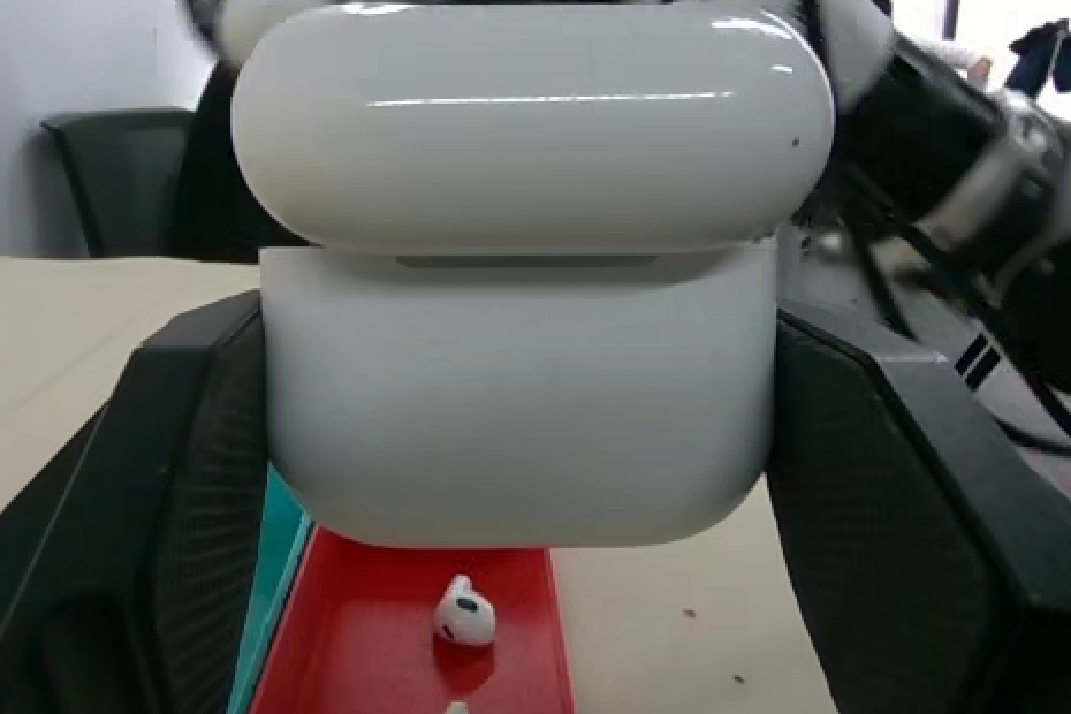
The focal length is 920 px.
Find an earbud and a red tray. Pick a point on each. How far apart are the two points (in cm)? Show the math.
Earbud: pixel (464, 620), depth: about 27.9 cm
Red tray: pixel (355, 687), depth: about 26.9 cm
Difference across the image: about 3.6 cm
Depth difference = 27.9 - 26.9 = 1.0 cm
Total distance = sqrt(difference across the image^2 + depth difference^2) = sqrt(3.6^2 + 1.0^2) = 3.7 cm
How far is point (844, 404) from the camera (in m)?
0.077
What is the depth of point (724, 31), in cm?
8.0
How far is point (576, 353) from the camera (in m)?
0.084
